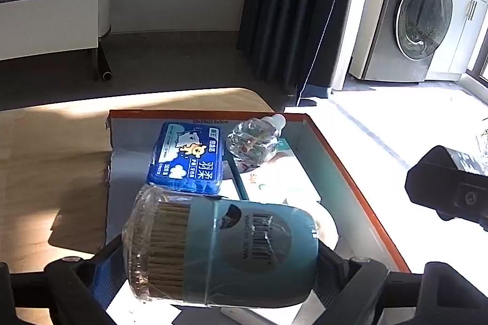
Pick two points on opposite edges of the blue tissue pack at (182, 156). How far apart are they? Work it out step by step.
Real size ≈ 5.5 cm
Edge pixels: (154, 154), (222, 161)
Size in pixels = √((222 - 154)² + (161 - 154)²) = 68 px
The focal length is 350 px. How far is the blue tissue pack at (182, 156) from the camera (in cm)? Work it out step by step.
Distance = focal length · real size / size in pixels = 350 · 5.5 / 68 = 28.3 cm
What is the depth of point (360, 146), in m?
1.160
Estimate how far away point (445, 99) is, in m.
1.713
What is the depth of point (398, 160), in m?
1.132
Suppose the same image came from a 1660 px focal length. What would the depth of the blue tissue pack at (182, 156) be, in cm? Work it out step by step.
Distance = focal length · real size / size in pixels = 1660 · 5.5 / 68 = 134.3 cm
